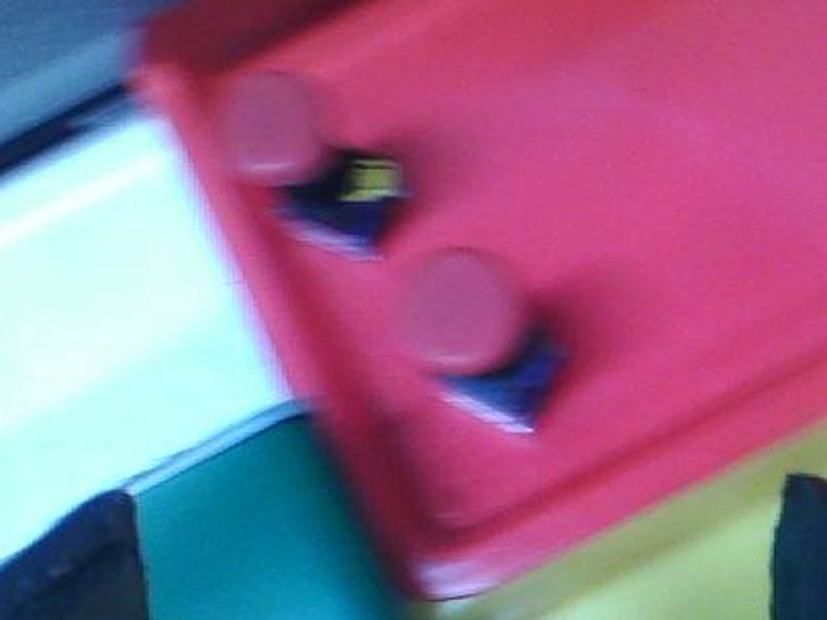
[request] Say someone nudges the red tray near 766,94 straight away from the middle of the picture. Would it slide right or left?
[reply] right
[request] With columns numbered from the left edge, is the column shift that would bring the red tray near 766,94 to the centre positive or negative?
[reply] negative
